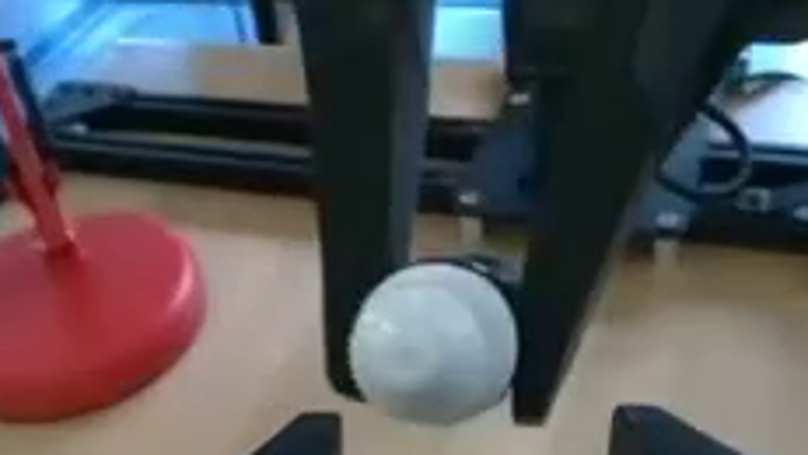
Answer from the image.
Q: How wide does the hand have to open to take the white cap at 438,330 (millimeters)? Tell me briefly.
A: 18 millimeters or so.
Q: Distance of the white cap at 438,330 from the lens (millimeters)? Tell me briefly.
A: Estimated at 119 millimeters.
